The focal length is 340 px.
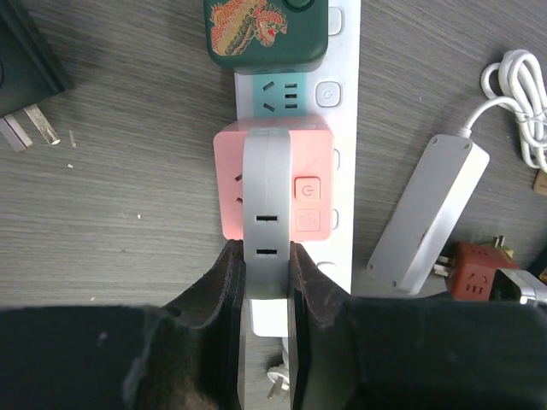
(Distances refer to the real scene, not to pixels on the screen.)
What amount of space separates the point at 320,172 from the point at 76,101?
0.524 ft

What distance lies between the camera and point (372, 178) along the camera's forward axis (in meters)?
0.325

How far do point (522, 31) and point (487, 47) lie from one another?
0.051 m

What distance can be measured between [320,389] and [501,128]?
419mm

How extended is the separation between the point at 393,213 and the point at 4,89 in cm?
32.3

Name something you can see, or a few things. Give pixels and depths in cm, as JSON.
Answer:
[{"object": "white power strip", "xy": [344, 120], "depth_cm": 19.6}, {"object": "grey plug", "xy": [267, 175], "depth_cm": 11.8}, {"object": "pink adapter", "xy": [311, 158], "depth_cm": 16.7}]

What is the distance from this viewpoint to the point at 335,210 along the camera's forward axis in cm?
21.2

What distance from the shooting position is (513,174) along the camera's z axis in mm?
418

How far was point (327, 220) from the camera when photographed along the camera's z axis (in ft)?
0.575

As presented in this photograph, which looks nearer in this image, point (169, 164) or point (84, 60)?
point (84, 60)

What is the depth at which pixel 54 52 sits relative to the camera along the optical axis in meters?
0.194

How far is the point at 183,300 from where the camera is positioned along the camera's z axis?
0.082 meters

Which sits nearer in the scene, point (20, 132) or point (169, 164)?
point (20, 132)

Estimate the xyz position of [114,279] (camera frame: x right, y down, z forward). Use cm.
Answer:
(-12.2, 5.5, 25.4)

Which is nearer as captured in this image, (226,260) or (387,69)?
(226,260)

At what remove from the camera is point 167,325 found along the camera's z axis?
0.134ft

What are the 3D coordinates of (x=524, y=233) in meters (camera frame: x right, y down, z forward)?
(0.357, 0.038, 0.474)

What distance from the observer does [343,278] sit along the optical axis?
0.774 feet
